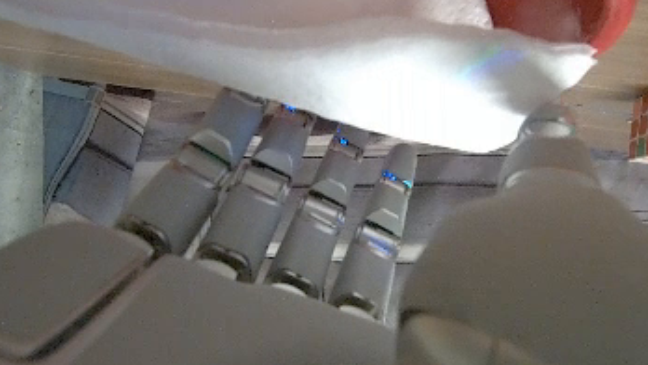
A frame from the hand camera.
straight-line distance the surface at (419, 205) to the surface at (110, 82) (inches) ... 22
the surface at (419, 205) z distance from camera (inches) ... 28
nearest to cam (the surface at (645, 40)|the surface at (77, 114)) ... surface at (645, 40)
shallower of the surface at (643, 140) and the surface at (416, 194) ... surface at (643, 140)
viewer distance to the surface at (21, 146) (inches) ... 30
